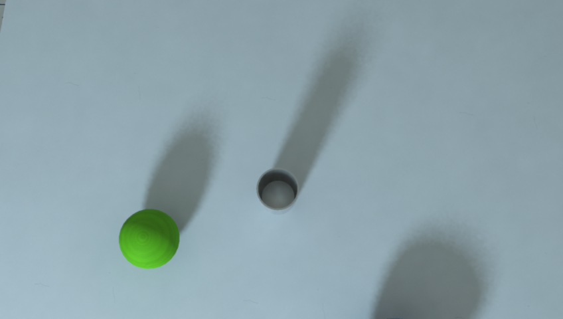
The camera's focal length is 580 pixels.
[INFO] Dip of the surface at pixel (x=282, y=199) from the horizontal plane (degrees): 0 degrees
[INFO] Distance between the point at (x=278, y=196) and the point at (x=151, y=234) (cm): 13.1 centimetres
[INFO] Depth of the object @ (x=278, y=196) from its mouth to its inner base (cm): 6.1 centimetres
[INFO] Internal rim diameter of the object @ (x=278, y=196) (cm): 3.6 centimetres
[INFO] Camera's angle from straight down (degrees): 11 degrees
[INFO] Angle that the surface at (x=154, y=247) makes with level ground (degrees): 30 degrees
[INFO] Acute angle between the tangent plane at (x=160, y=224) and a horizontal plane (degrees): 44 degrees
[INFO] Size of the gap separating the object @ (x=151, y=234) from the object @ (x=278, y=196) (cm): 8.3 centimetres
